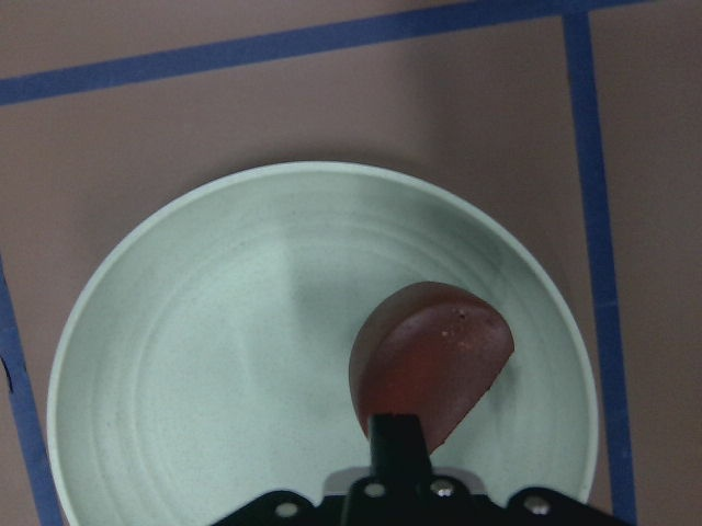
Q: Distance of the point at <505, 276> from the lens?
(1) 186 mm
(2) 284 mm
(3) 80 mm
(4) 122 mm
A: (1)
Q: Where along the depth axis is the point at <516, 145>, counting from the camera?
(1) 196 mm
(2) 408 mm
A: (1)
Q: Estimate the distance that separates the point at <414, 299> and the point at <290, 212>.
(1) 57 mm
(2) 120 mm
A: (1)
